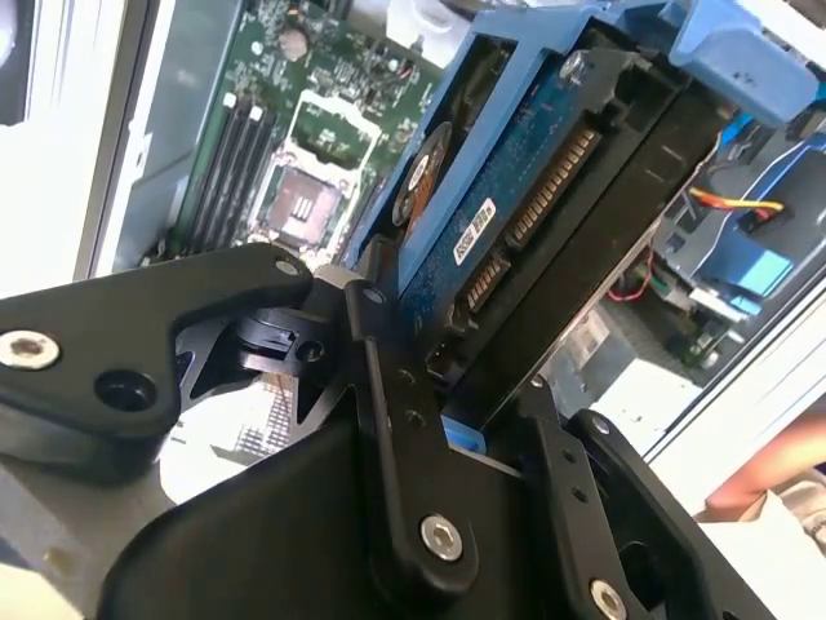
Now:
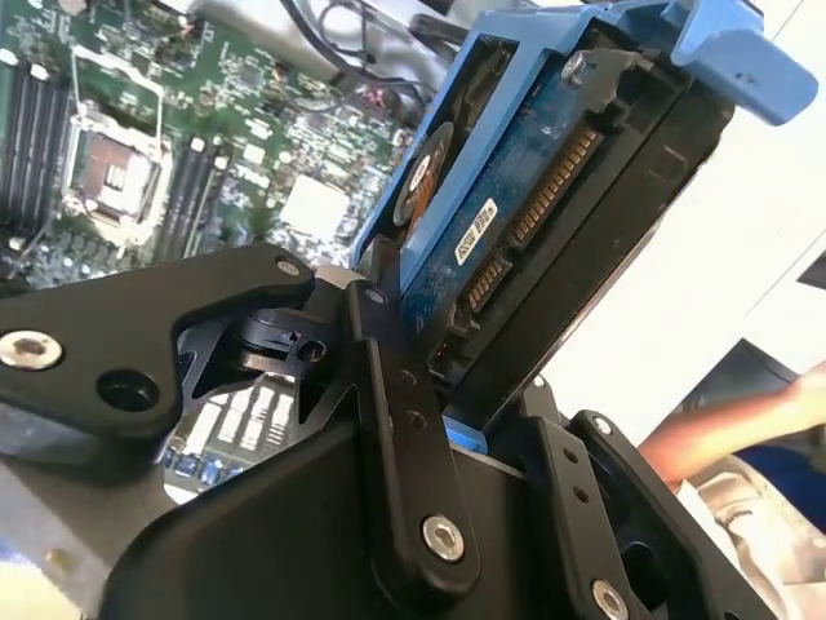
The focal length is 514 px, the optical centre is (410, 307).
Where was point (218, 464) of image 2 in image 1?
hidden
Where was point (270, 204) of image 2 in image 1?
hidden
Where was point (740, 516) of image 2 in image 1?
[822, 525]
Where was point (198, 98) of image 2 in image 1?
[394, 136]
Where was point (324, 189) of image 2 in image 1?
hidden
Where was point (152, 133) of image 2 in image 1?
[349, 168]
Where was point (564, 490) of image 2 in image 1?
on the gripper
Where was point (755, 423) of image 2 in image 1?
out of view
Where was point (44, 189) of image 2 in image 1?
[232, 220]
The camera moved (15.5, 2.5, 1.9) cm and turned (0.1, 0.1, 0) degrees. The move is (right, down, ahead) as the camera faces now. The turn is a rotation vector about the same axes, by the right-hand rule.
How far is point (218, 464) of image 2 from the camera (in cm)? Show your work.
In image 1: hidden, so can't triangulate
Estimated depth ≈ 60.7 cm
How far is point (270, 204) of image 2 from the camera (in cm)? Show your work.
In image 1: hidden, so can't triangulate
Estimated depth ≈ 44.7 cm
